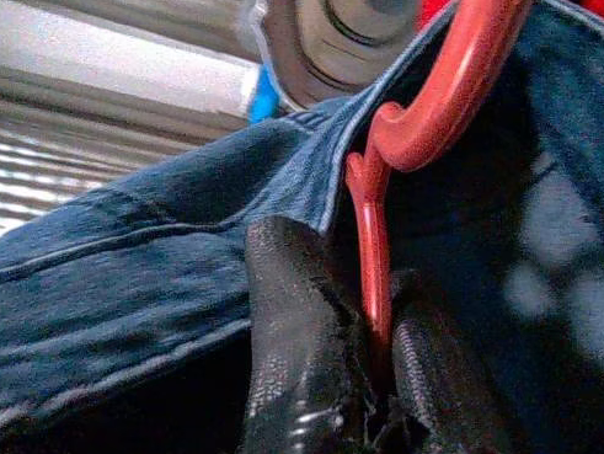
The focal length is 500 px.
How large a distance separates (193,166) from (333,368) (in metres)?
0.096

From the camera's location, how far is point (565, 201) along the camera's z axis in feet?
0.429

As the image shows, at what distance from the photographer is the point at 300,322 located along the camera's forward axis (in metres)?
0.063

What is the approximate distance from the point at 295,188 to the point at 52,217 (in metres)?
0.061

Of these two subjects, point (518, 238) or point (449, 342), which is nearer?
point (449, 342)

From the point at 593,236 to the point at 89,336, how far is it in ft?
0.403

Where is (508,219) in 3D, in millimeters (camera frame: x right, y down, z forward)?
(59, -2, 138)

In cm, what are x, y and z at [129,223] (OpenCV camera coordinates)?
(-4.2, -0.1, 12.4)

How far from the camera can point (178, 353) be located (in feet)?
0.310

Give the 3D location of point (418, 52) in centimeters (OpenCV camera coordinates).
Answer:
(2.5, -3.8, 10.7)

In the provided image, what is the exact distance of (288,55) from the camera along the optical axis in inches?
11.47

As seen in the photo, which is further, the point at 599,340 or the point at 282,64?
the point at 282,64

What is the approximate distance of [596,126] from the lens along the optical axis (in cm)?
11.8

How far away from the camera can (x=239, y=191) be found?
14.4 cm

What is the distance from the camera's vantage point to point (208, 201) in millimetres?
137

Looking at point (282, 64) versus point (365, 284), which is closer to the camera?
point (365, 284)

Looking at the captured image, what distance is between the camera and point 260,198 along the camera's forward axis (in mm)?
142

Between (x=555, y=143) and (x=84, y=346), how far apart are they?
123 millimetres

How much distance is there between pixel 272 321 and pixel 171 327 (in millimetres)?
39

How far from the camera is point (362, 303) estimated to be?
0.240ft

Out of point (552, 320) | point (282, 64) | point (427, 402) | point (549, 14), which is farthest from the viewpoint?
point (282, 64)

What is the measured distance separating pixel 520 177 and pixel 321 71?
19.5 centimetres

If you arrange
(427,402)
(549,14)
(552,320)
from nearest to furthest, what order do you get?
(427,402) < (549,14) < (552,320)
